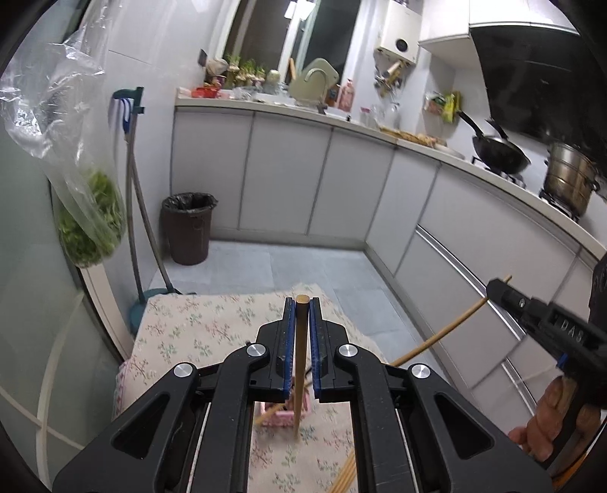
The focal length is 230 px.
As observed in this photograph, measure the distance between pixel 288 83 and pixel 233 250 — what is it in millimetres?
1300

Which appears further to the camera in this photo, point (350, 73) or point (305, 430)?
point (350, 73)

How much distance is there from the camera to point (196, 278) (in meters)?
1.015

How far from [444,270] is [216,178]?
3.844 feet

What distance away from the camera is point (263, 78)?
1.344 m

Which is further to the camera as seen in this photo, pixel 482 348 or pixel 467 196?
pixel 467 196

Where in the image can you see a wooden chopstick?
[300,364]

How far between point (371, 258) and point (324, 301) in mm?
897

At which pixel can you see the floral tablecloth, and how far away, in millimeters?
(197, 326), 486 millimeters

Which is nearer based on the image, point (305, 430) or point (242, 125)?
point (305, 430)

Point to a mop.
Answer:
[133,197]

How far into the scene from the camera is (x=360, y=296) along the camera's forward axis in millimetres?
1159

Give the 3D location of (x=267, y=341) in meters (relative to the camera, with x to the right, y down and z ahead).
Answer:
(-0.014, 0.038, 0.088)

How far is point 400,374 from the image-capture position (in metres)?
0.071

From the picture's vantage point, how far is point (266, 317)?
0.564 m

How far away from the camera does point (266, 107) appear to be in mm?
965

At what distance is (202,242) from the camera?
1063 mm

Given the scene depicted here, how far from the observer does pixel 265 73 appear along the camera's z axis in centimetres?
133.1

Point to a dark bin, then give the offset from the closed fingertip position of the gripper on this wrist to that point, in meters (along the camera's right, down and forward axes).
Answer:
[188, 228], offset (-0.519, -0.123, 0.831)

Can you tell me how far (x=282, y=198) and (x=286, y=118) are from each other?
439mm

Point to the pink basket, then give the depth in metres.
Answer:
[286, 415], 0.287 metres

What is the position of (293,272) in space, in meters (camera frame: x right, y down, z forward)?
(-0.056, 0.130, 1.225)
